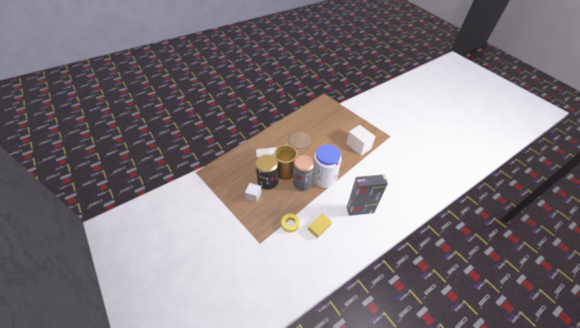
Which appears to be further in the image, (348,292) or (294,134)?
(348,292)

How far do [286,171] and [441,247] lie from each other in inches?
53.40

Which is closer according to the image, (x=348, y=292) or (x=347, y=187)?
(x=347, y=187)

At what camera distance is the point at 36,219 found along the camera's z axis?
66.3 cm

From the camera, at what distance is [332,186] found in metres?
1.026

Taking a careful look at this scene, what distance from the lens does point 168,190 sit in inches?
40.02

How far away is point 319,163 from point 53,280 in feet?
2.337

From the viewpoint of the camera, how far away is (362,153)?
1.121m

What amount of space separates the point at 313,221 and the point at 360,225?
0.501 ft

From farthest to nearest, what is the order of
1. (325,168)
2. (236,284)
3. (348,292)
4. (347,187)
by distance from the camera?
(348,292), (347,187), (325,168), (236,284)

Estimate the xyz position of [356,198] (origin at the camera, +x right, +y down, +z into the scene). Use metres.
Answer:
(0.197, 0.103, 0.878)

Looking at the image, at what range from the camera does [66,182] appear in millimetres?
2116

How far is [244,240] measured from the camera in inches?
35.59

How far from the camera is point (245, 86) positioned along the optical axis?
112.02 inches

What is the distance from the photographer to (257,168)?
0.945 metres

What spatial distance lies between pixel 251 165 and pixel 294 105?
1.682 metres

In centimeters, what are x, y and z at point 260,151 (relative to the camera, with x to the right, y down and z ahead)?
(-10.7, -4.6, 108.1)

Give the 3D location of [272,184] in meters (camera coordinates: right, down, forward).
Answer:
(-0.059, 0.068, 0.997)

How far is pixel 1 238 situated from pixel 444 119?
141.5 cm

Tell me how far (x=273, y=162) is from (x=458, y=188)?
0.654m

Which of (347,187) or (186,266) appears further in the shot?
(347,187)

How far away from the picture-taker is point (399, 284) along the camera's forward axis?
168.9 cm

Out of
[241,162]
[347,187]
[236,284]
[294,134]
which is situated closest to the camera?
[236,284]
